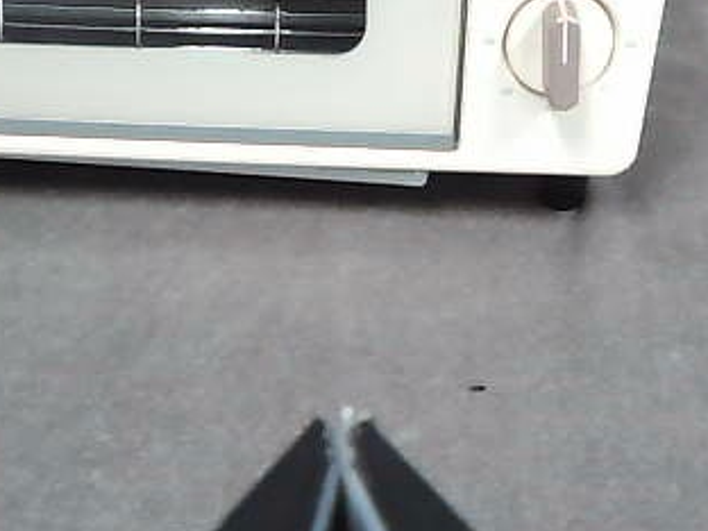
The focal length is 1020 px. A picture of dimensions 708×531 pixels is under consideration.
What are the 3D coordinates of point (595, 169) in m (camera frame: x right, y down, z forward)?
(0.088, -0.035, 0.372)

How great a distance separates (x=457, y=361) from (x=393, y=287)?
0.044m

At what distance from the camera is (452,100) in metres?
0.365

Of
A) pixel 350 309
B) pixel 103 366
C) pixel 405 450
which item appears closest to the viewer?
pixel 405 450

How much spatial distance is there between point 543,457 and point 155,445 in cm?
11.1

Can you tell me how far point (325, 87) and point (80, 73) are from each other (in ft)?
0.291

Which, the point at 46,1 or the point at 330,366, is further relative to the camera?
the point at 46,1

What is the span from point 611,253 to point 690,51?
0.207 meters

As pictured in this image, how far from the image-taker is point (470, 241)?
1.260ft

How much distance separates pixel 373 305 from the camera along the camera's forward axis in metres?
0.351

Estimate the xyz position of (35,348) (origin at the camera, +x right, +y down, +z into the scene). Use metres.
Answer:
(-0.102, 0.027, 0.329)

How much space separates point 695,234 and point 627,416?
11.2cm

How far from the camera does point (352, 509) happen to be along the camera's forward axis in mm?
107

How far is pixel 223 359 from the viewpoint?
1.072 ft

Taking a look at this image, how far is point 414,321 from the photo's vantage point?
1.129ft

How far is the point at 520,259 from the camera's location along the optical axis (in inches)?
14.75

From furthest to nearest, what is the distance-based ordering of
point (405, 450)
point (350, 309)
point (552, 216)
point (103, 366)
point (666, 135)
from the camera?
point (666, 135) > point (552, 216) > point (350, 309) > point (103, 366) > point (405, 450)

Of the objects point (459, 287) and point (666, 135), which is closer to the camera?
point (459, 287)

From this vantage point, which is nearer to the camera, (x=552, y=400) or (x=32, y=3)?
(x=552, y=400)

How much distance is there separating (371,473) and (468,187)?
31.4 cm

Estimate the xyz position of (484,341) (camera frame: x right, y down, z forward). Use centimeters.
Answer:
(4.3, 2.5, 33.6)

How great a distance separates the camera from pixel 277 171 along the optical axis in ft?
1.286

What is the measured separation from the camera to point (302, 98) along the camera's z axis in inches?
14.49
